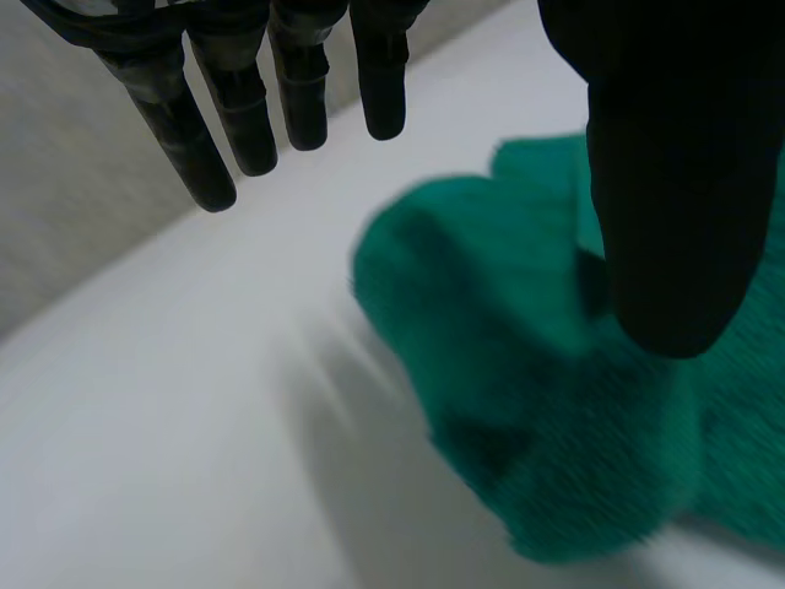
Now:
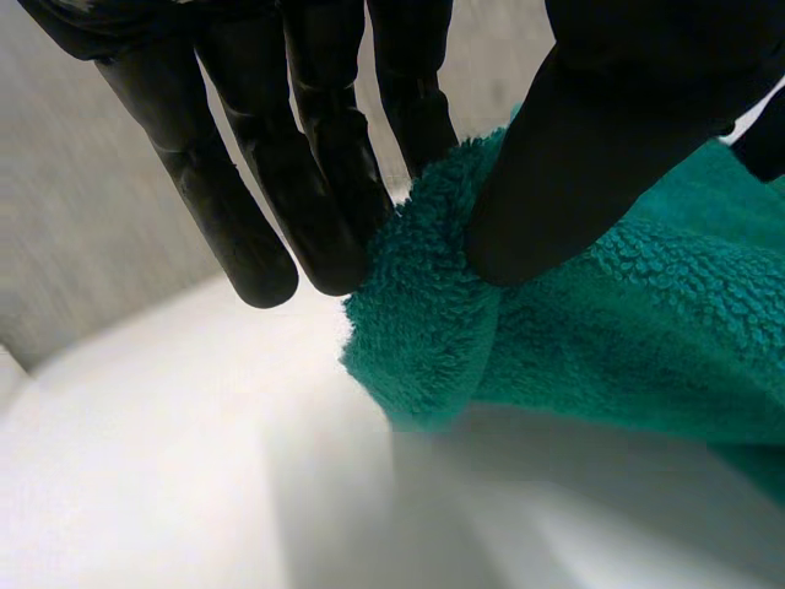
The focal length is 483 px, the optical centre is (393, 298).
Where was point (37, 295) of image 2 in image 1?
[1, 287]
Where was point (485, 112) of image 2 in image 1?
[439, 27]
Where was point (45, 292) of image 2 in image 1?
[9, 283]
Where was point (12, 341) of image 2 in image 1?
out of view
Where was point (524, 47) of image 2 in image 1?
out of view
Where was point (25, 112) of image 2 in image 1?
out of view
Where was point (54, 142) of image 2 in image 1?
out of view
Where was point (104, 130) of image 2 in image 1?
[33, 98]
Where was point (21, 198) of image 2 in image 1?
out of view
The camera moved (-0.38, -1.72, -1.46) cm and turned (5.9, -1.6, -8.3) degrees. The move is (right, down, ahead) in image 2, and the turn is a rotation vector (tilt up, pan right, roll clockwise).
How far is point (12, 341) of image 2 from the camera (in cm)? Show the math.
Match in image 1: out of view, so can't triangulate
Depth ≈ 63.0 cm
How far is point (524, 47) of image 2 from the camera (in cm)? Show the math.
Match in image 1: out of view, so can't triangulate
Depth ≈ 73.6 cm
